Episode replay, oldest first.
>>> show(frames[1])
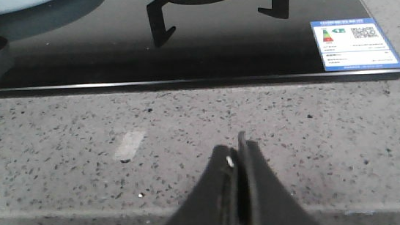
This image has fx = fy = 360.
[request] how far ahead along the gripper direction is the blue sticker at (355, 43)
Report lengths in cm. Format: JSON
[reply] {"answer_cm": 13.7}
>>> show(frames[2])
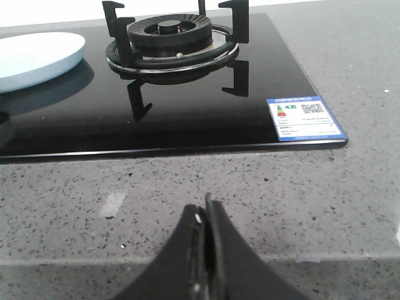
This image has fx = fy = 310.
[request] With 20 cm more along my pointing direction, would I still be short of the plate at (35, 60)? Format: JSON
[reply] {"answer": true}
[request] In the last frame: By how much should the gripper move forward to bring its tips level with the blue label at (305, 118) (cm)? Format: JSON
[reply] {"answer_cm": 13.7}
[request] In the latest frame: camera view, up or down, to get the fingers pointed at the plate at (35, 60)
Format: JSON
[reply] {"answer": "up"}
